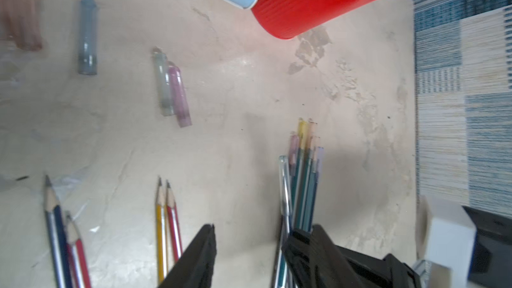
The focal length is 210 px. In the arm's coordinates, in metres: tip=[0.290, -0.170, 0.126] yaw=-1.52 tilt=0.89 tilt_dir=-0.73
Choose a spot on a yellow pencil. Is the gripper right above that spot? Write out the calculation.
Yellow pencil: at (161, 204)
Going straight down, the gripper lands at: (180, 193)
Offset right in the image: about -0.014 m
Offset up in the image: about -0.006 m
Image right, in the arm's axes = (cos(yaw), sin(yaw)) = (cos(-1.52), sin(-1.52)) = (0.051, -0.999)
Image up, in the arm's axes = (-sin(yaw), cos(yaw)) = (0.999, 0.051)
Move = offset right * image right + offset up * image up = -0.014 * (0.051, -0.999) + (-0.006) * (0.999, 0.051) = (-0.007, 0.014) m
New position = tip + move = (0.290, -0.170) + (-0.007, 0.014) = (0.283, -0.156) m
Length of the move = sqrt((-0.007)^2 + 0.014^2) = 0.016 m
Lined up (within 0.02 m)? 0.016 < 0.02, so yes
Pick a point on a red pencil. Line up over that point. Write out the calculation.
Red pencil: at (74, 242)
Going straight down, the gripper lands at: (180, 193)
Offset right in the image: about -0.064 m
Offset up in the image: about -0.019 m
Image right, in the arm's axes = (cos(yaw), sin(yaw)) = (cos(-1.52), sin(-1.52)) = (0.051, -0.999)
Image up, in the arm's axes = (-sin(yaw), cos(yaw)) = (0.999, 0.051)
Move = offset right * image right + offset up * image up = -0.064 * (0.051, -0.999) + (-0.019) * (0.999, 0.051) = (-0.022, 0.063) m
New position = tip + move = (0.290, -0.170) + (-0.022, 0.063) = (0.268, -0.107) m
Length of the move = sqrt((-0.022)^2 + 0.063^2) = 0.067 m
Lined up to begin with (within 0.02 m)? 0.067 >= 0.02, so no
